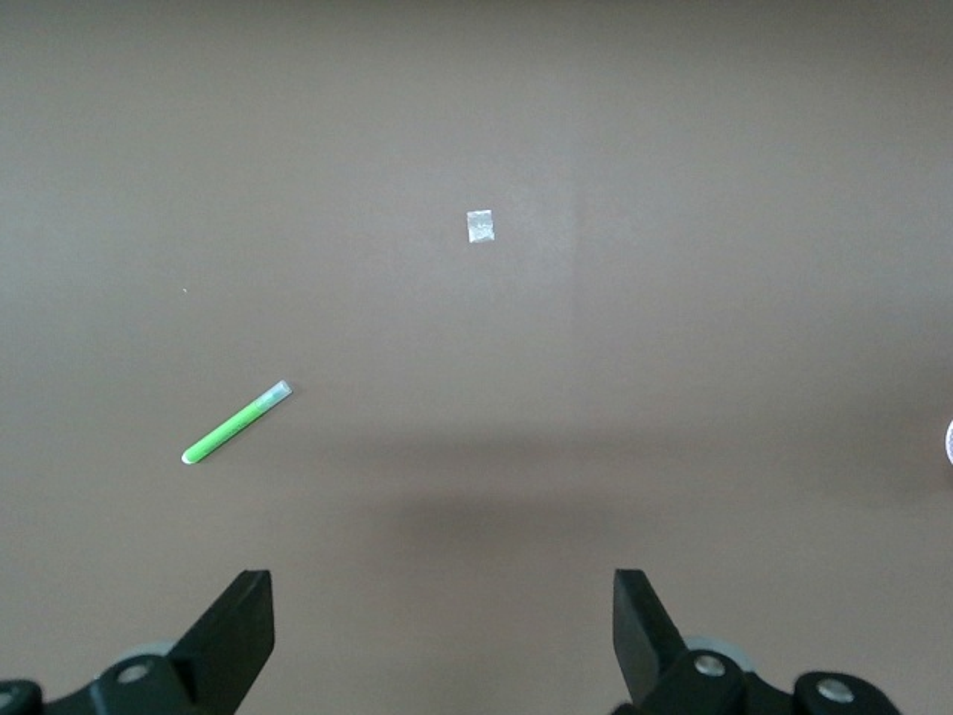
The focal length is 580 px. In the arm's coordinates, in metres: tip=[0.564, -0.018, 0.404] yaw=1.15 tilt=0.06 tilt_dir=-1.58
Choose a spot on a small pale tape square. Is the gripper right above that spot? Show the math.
Small pale tape square: at (478, 219)
Where the gripper would land: (492, 380)
Offset right in the image ≈ -0.011 m
Offset up in the image ≈ 0.157 m
Image right, in the arm's axes = (cos(yaw), sin(yaw)) = (cos(1.15), sin(1.15)) = (0.408, 0.913)
Image up, in the arm's axes = (-sin(yaw), cos(yaw)) = (-0.913, 0.408)
Move = offset right × image right + offset up × image up = -0.011 × (0.408, 0.913) + 0.157 × (-0.913, 0.408) = (-0.148, 0.054) m
Goal = tip + move = (0.564, -0.018) + (-0.148, 0.054) = (0.416, 0.036) m
Distance to move = √((-0.148)² + 0.054²) = 0.158 m
Lined up (within 0.02 m)? 0.158 ≥ 0.02, so no
